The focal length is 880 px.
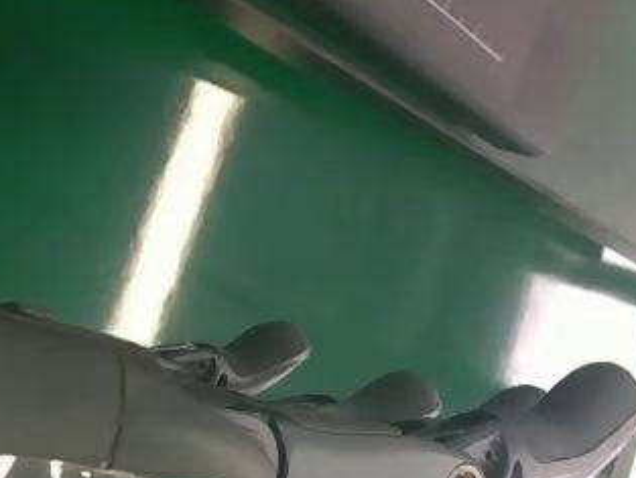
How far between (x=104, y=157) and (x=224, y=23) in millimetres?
57

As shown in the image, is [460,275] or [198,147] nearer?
[198,147]

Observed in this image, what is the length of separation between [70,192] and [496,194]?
22.6 centimetres

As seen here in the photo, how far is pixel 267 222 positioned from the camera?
0.329 metres

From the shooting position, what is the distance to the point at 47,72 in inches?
10.02

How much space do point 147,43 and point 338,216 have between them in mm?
114

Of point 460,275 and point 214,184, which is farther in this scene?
point 460,275

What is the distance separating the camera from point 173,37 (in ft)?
0.915

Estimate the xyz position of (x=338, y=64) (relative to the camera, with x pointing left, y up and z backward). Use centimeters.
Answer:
(-0.7, 5.6, -27.7)

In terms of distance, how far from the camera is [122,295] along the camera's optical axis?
29.5cm

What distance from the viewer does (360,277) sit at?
1.228ft

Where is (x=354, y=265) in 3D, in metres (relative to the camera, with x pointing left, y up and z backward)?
(-0.016, -0.011, -0.369)

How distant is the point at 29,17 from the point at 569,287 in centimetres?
35.8

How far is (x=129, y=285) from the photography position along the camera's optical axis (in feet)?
0.969

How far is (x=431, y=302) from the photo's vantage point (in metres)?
0.416

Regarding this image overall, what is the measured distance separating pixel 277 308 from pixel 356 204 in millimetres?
53

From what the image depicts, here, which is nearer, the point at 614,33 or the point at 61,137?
the point at 61,137

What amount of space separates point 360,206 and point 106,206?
0.116 m

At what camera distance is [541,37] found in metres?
0.293

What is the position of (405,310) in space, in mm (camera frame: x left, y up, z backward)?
(-41, -32, -404)

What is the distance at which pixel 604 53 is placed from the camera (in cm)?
38.1
